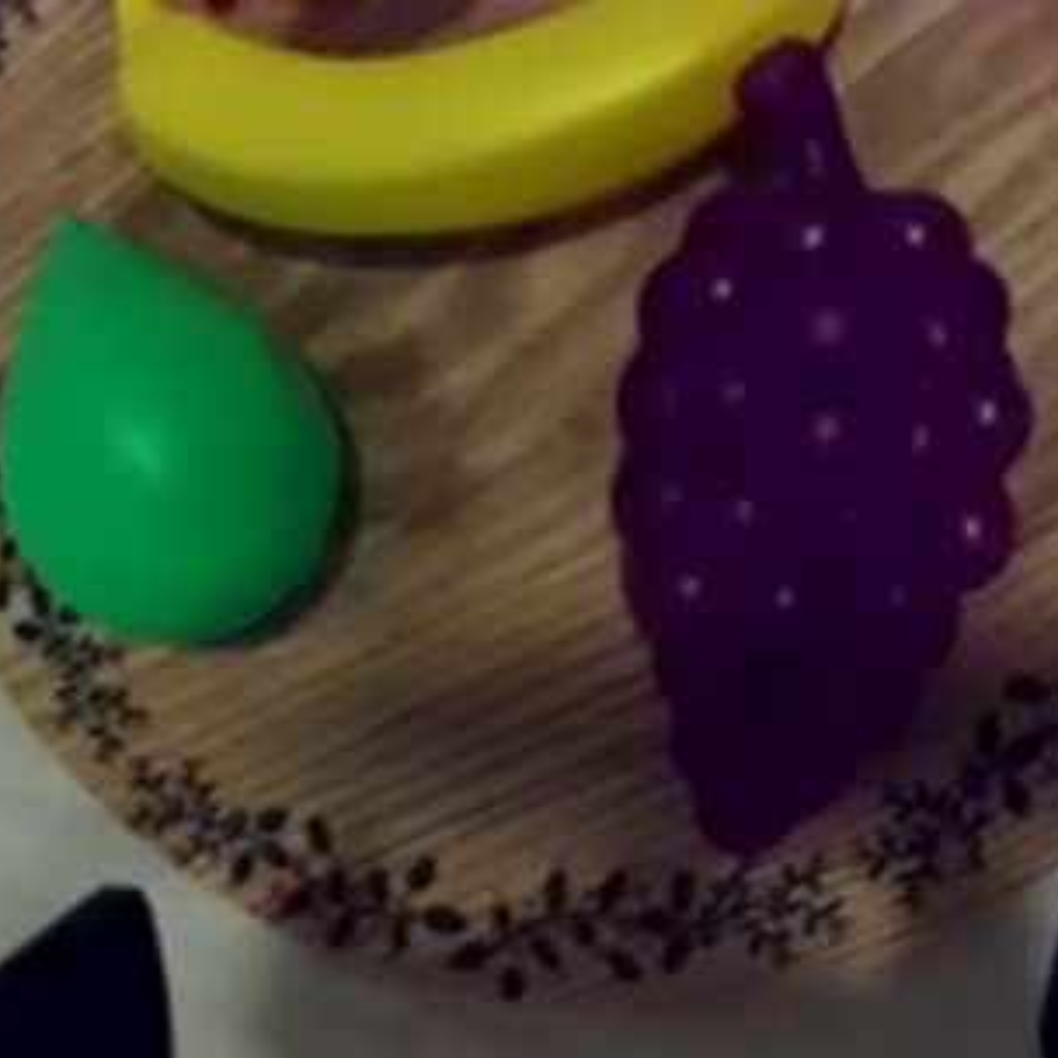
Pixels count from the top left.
Operator: Planning a pinch grasp on the grapes @ (819, 471): how wide is it? (Unit: m)
Robot: Maybe 0.064 m.
Operator: How far is the grapes @ (819, 471) from where the picture was taken? (Unit: m)
Robot: The grapes @ (819, 471) sits about 0.206 m away.
